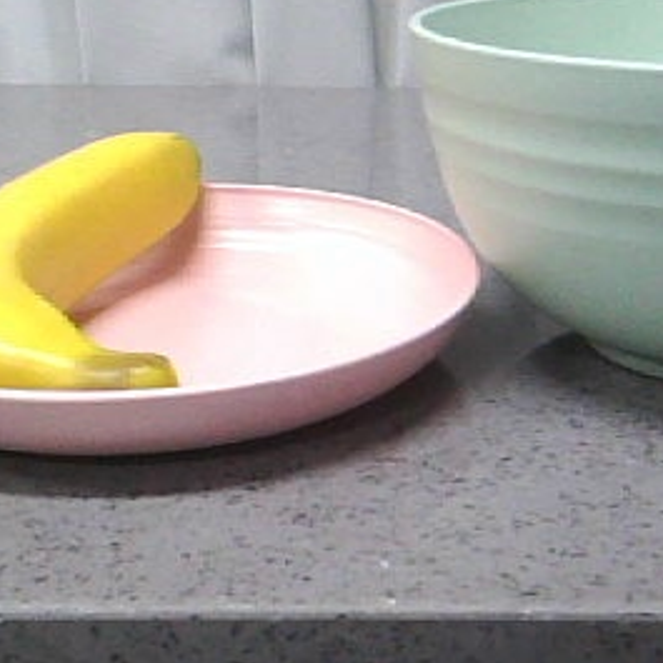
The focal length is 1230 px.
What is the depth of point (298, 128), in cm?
84.4
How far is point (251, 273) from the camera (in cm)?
44.5
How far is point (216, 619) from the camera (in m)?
0.252
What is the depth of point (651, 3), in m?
0.443
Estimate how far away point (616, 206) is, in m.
0.295
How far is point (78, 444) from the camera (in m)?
0.287
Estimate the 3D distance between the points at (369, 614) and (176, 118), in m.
0.660
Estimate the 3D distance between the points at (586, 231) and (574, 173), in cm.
1.5
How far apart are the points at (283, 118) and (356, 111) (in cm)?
5.0
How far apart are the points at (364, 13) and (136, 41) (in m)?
0.154
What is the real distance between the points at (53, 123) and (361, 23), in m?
0.225
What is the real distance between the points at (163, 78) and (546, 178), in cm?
59.6
